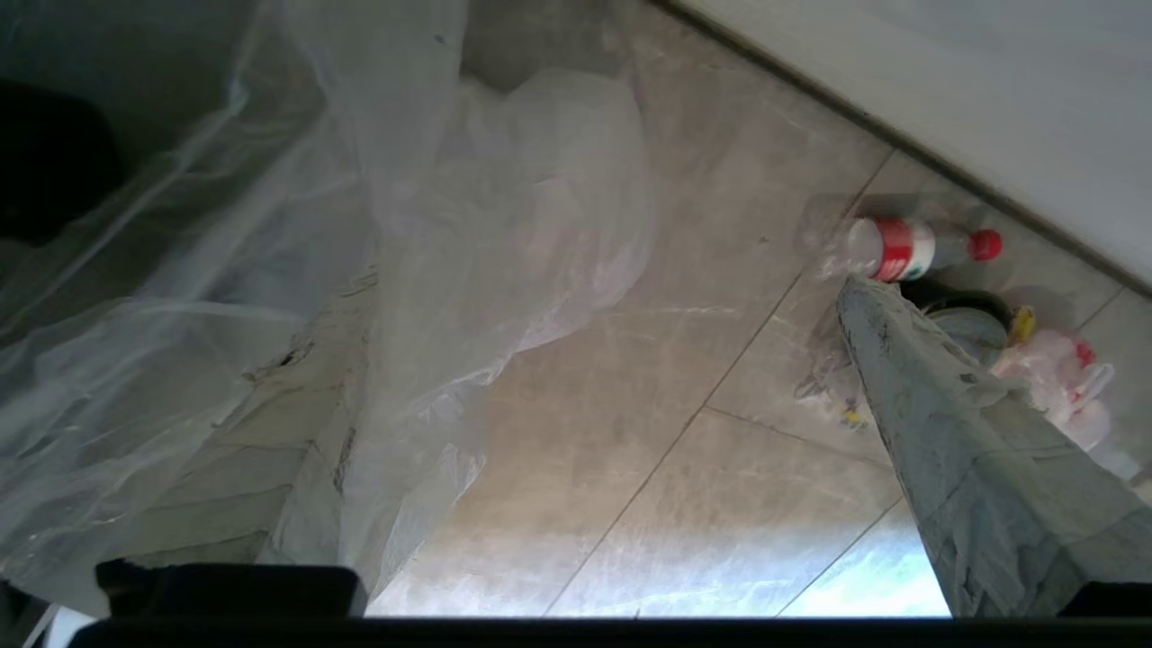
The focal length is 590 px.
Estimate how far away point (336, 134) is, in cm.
47.9
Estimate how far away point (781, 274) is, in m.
0.63
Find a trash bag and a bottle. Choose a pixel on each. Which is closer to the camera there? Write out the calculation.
Trash bag: pixel (357, 169), depth ≈ 49.1 cm
Bottle: pixel (889, 248), depth ≈ 59.9 cm
Comparison: 49.1 < 59.9
Closer: trash bag
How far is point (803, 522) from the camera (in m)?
0.87
